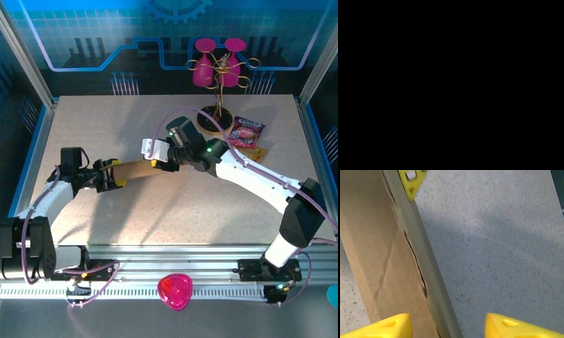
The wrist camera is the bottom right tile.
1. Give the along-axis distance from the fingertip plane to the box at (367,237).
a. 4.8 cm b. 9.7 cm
a
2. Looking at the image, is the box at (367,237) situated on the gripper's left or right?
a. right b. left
b
